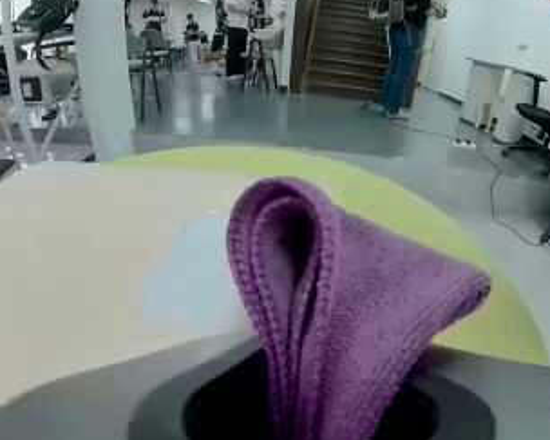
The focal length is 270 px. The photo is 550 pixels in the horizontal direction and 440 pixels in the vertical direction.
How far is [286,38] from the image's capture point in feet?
9.04

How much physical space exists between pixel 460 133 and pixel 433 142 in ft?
2.00

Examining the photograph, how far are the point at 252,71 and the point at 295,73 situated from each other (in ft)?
2.24

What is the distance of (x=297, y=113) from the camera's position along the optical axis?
2.29m

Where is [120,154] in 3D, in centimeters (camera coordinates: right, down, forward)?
(-107.0, -42.5, 174.1)

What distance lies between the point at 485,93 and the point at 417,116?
95.6 centimetres

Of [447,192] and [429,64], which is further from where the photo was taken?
[429,64]

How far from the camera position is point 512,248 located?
125.3cm

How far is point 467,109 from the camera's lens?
2.56 m

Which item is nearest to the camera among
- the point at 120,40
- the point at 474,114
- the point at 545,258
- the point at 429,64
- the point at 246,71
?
the point at 545,258

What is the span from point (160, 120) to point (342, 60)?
2.60 m

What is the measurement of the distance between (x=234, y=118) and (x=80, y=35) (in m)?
1.21

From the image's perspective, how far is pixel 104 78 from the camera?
1.42 m

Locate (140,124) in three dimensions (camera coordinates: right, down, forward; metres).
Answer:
(-1.029, -0.699, 1.898)

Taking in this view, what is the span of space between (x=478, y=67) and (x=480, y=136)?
1.08 metres

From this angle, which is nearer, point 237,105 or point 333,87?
point 237,105

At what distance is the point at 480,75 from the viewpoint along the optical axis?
2.33 meters

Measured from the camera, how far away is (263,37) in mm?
2749

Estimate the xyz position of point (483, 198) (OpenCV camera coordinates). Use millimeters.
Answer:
(1418, -122, 1539)

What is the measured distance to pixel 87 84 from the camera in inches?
55.70

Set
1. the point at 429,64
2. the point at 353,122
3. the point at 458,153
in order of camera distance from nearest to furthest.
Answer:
the point at 458,153
the point at 353,122
the point at 429,64

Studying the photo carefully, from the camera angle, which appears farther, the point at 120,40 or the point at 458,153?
the point at 458,153

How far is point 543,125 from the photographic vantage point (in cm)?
140.8
